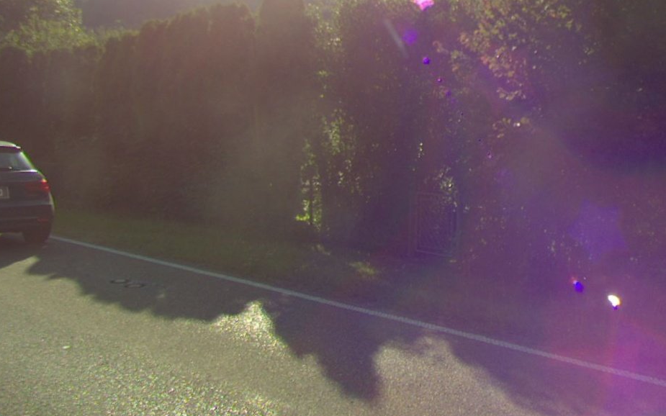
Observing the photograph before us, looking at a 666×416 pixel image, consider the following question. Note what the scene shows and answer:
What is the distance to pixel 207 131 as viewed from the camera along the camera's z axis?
50.3ft

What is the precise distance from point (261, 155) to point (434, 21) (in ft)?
18.7

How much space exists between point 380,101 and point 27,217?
16.5 feet

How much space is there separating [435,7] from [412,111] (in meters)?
2.02

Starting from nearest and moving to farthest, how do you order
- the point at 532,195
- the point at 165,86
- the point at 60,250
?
the point at 532,195, the point at 60,250, the point at 165,86

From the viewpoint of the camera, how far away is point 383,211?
1225 cm

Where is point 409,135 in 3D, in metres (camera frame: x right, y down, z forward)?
(1.29, -1.18, 12.10)

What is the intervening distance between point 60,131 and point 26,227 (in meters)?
14.3

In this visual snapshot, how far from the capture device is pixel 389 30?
1070 cm

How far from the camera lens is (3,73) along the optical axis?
24.1 m

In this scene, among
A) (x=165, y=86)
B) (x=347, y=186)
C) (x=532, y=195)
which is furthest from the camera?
(x=165, y=86)

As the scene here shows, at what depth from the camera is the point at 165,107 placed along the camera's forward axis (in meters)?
15.8

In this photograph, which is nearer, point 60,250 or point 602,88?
point 602,88

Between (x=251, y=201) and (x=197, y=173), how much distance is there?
1.71 metres

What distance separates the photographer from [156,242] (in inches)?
410

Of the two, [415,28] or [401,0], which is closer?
[415,28]

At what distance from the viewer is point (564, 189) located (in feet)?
29.6

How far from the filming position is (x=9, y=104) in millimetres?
24211

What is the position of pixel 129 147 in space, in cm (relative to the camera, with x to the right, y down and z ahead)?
(-480, -148, 1848)

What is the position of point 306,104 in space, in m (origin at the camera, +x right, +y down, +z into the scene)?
(-0.47, -1.83, 13.26)

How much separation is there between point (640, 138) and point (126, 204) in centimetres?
1525

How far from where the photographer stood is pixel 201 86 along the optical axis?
48.5ft

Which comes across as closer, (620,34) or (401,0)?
(620,34)
